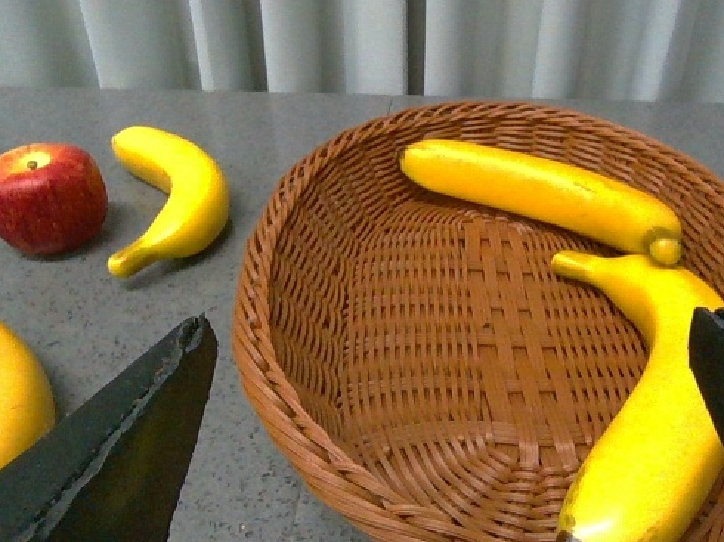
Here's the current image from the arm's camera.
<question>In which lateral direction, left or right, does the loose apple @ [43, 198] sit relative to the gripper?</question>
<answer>left</answer>
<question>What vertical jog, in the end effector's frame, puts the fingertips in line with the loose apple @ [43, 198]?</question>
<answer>11.1 centimeters down</answer>
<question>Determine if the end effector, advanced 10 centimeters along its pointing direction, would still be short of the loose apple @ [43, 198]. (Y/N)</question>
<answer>Y</answer>
